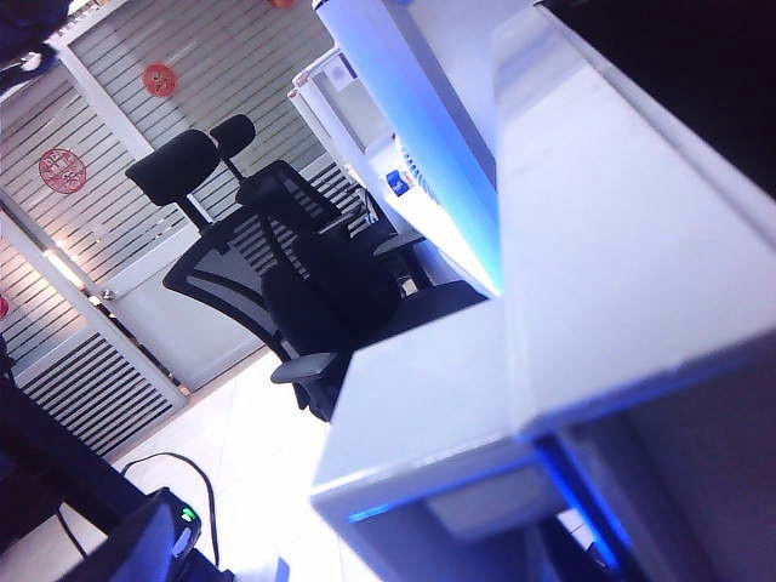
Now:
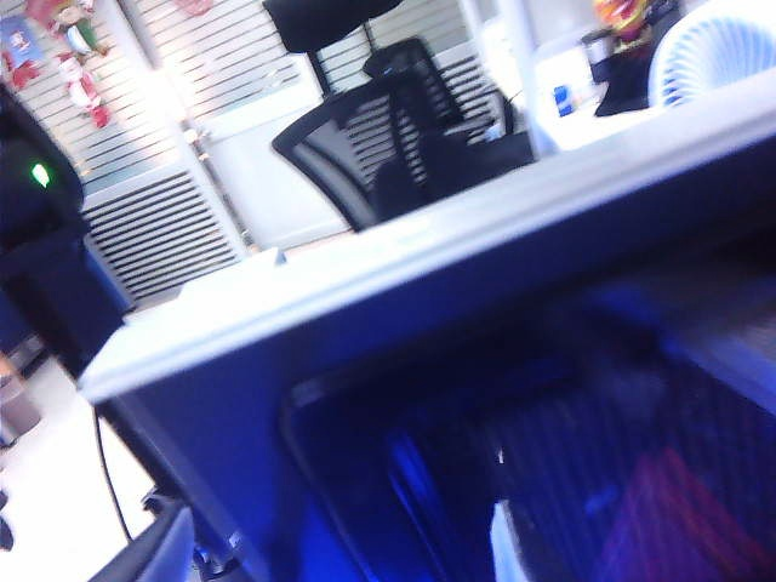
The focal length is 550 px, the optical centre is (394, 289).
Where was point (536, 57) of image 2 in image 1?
[367, 156]
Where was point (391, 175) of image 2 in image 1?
[276, 277]
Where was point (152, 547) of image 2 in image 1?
on the gripper
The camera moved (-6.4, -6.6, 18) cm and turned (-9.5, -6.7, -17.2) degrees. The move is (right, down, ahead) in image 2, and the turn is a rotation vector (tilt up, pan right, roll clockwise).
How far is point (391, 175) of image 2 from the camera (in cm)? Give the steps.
Same point in image 1: (276, 277)
Lens distortion: small
With the camera's turn undone = (276, 277) rotated by (9.5, 6.7, 17.2) degrees = (362, 162)
Shift in x = 362 - 391 = -29 px
Pixels from centre = 362 - 394 = -32 px
Depth = (focal length × move right - pixels from centre × move ahead) / shift = (550 × (-6.4) - (-32) × 18) / (-29) = (-3520 - (-576)) / (-29) = -2944 / (-29) = 101.5 cm
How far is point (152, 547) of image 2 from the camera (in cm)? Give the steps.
Same point in image 1: it moves with the camera, so can't triangulate
Depth ≈ 8.0 cm
